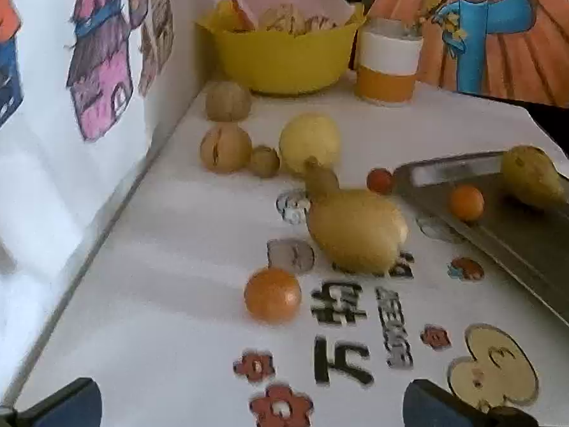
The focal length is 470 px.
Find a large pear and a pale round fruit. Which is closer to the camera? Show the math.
Large pear: pixel (353, 224), depth ~ 27.7 cm
Pale round fruit: pixel (310, 143), depth ~ 37.5 cm
Depths: 27.7 < 37.5
Answer: large pear
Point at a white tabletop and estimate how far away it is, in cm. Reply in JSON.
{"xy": [146, 336], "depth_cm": 25.7}
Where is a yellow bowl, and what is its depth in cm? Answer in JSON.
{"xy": [279, 49], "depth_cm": 49.3}
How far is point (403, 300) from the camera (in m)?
0.286
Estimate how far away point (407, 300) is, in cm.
28.6
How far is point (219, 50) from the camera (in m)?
0.537
